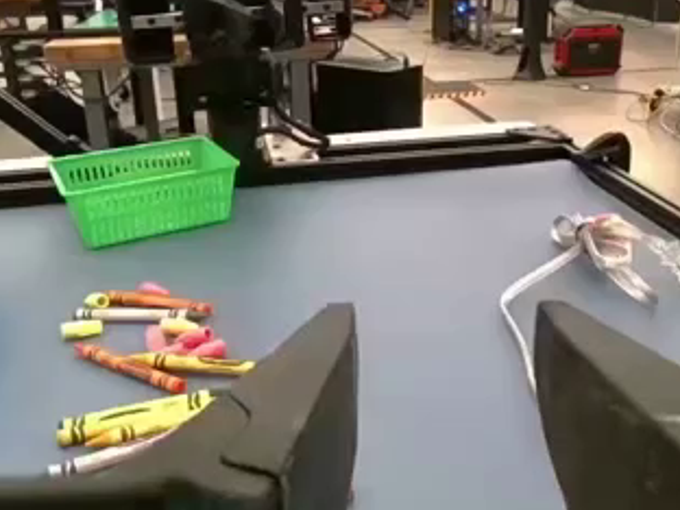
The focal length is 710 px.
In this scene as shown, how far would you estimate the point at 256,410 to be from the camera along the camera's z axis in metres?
0.073

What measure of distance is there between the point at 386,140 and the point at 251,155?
0.175 meters

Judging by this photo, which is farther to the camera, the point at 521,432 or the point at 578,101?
the point at 578,101

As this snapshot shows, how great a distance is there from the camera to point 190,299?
51.9 centimetres

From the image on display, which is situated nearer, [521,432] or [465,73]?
[521,432]

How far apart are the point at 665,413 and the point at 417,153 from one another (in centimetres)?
74.2

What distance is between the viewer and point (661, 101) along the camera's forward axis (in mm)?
3819

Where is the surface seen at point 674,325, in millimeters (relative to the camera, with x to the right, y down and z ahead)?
(220, 47, 458)

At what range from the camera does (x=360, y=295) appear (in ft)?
1.694

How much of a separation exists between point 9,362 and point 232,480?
1.446 feet

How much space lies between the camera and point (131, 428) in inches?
14.97

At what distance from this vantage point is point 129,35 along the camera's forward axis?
1.765 feet

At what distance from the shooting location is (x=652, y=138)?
3505mm

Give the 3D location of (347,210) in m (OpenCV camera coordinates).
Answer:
(0.008, -0.043, 0.674)

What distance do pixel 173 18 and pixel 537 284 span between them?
34.4 centimetres

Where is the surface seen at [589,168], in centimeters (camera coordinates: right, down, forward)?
(26.6, -9.2, 74.0)

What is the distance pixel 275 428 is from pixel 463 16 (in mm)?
4725

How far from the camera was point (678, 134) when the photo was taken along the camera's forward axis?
140.37 inches

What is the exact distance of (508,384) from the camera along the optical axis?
40.9cm

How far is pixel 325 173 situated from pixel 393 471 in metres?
0.459

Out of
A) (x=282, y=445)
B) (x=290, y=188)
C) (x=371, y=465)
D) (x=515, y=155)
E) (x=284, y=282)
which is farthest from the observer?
(x=515, y=155)

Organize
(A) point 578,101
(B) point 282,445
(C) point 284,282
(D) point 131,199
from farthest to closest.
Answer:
(A) point 578,101 > (D) point 131,199 > (C) point 284,282 > (B) point 282,445
